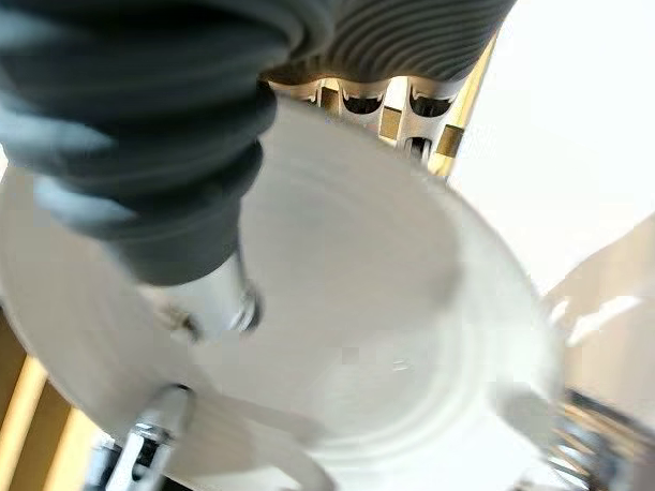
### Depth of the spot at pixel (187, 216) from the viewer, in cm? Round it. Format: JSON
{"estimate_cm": 6}

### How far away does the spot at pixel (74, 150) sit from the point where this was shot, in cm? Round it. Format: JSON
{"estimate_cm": 5}

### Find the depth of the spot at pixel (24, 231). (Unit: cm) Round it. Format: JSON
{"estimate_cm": 13}

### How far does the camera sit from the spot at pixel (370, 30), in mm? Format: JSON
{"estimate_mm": 77}

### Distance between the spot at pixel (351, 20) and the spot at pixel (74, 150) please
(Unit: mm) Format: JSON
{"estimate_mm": 59}

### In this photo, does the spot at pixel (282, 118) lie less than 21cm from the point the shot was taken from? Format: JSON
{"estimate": true}

